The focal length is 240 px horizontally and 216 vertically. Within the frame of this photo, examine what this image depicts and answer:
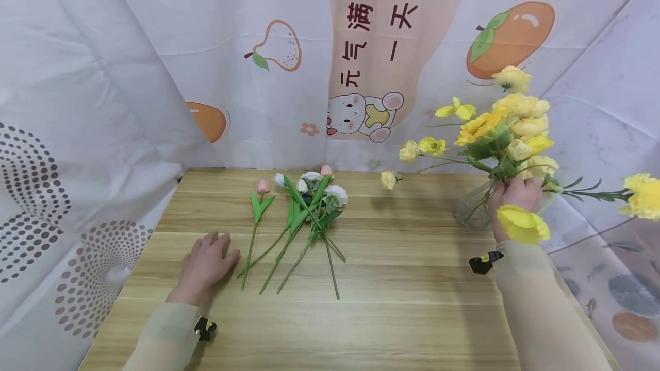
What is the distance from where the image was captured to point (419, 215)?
2.237 ft

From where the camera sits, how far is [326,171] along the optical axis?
2.292 ft

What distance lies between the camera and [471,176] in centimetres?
78.4

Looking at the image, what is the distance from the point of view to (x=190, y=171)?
0.764 meters

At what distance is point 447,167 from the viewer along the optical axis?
79.0cm

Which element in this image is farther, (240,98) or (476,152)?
(240,98)

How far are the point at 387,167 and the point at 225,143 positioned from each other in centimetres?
49.6

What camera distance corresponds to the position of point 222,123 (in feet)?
1.958

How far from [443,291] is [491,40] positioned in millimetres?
584

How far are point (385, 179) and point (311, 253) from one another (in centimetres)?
27.0

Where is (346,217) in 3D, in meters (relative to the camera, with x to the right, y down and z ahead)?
(0.060, 0.101, 0.670)

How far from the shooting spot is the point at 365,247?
609 millimetres

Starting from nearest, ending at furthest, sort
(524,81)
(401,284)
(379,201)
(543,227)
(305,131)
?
(543,227)
(524,81)
(401,284)
(305,131)
(379,201)

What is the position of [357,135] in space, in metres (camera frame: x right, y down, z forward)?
(0.089, -0.153, 0.668)

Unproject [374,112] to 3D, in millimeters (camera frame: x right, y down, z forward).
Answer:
(123, -199, 595)

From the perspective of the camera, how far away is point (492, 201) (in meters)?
0.475

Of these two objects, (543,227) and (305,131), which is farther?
(305,131)

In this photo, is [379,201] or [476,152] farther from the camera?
[379,201]

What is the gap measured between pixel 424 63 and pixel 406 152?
0.201 metres

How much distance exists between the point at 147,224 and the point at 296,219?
378mm

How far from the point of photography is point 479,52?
47.6cm

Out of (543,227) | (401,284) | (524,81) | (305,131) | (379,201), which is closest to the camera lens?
(543,227)

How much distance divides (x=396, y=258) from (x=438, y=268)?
0.328 ft
